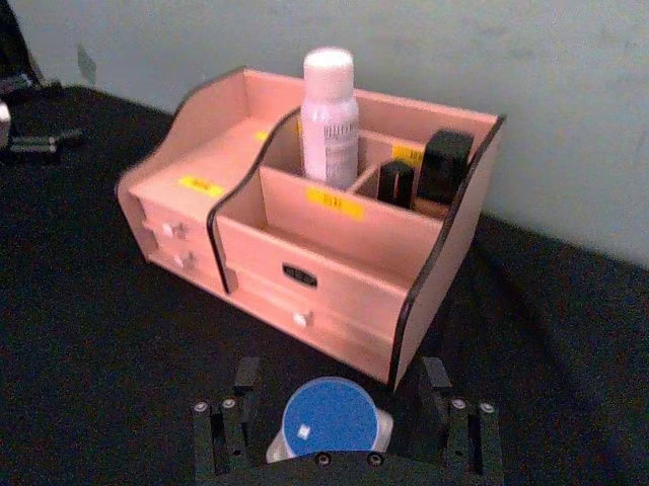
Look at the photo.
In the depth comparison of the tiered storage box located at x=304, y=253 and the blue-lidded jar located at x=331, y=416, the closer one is the blue-lidded jar.
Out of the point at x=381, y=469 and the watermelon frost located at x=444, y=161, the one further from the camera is the watermelon frost located at x=444, y=161.
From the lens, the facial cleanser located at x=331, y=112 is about 28.5 cm away.
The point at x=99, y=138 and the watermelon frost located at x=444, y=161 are 57.7 cm apart.
